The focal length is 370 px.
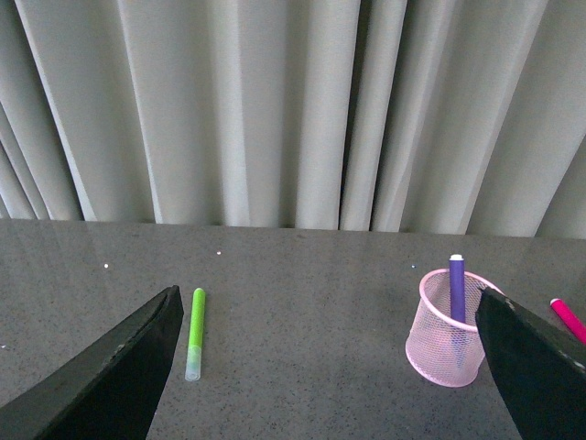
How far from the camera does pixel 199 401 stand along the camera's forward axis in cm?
36.4

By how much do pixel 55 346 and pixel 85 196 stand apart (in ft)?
0.931

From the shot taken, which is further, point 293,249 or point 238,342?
point 293,249

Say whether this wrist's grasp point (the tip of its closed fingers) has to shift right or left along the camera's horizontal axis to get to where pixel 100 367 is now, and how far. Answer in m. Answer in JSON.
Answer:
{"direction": "left", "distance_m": 0.045}

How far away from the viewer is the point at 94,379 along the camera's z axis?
6.5cm

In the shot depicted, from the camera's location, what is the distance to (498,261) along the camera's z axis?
609mm

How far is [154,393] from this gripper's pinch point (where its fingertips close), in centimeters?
4.8

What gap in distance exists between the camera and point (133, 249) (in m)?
0.584

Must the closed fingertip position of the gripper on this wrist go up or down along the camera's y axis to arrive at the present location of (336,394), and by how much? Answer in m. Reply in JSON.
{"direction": "down", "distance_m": 0.156}

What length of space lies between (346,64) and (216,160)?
26.7 cm

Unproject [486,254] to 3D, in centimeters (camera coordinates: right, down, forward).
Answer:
(33.4, 5.0, 62.6)

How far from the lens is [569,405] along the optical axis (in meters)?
0.070

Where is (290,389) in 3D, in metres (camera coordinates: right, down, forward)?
(-0.003, 0.172, 0.383)

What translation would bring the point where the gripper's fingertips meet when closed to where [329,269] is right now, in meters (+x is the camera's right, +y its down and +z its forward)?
(0.047, 0.046, 0.465)

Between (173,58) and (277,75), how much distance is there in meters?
0.151

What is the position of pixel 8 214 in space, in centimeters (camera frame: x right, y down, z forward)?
(-51.0, -2.0, 64.8)

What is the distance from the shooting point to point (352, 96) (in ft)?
1.852

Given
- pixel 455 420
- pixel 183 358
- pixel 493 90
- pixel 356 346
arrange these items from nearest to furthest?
pixel 455 420, pixel 183 358, pixel 356 346, pixel 493 90

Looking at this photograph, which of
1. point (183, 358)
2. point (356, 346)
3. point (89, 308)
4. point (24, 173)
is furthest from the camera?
point (24, 173)

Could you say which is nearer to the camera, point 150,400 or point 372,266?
point 150,400

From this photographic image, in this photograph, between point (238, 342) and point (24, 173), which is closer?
point (238, 342)

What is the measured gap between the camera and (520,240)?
0.670 meters

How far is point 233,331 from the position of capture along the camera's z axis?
1.467 ft

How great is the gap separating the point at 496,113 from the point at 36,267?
2.373 ft

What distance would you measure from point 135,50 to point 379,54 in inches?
13.05

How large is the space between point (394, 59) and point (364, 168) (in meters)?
0.169

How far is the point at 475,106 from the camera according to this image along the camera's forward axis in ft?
1.834
